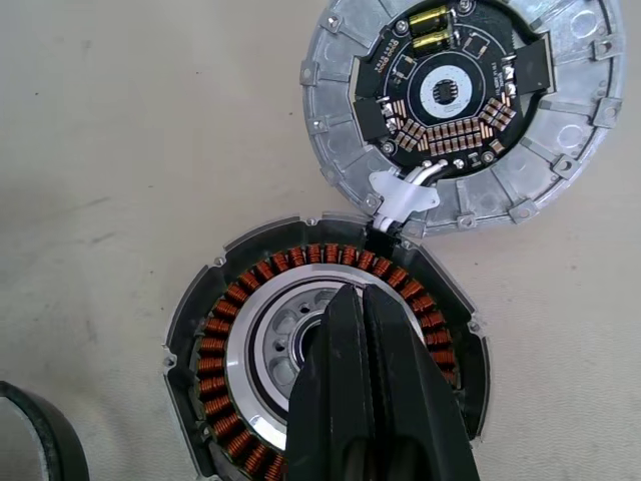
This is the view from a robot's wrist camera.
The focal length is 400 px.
<question>checking depth order, the spot at pixel (x=473, y=431) or the ribbed grey lid at pixel (x=466, y=105) nearer the camera?</question>
<answer>the spot at pixel (x=473, y=431)</answer>
<question>Straight-line distance, the ribbed grey lid at pixel (x=466, y=105) to the spot at pixel (x=471, y=135)?</question>
<answer>1.0 centimeters</answer>
<question>Which is the closer of the two, the spot at pixel (x=128, y=314) or the spot at pixel (x=300, y=297)?</question>
<answer>the spot at pixel (x=300, y=297)</answer>
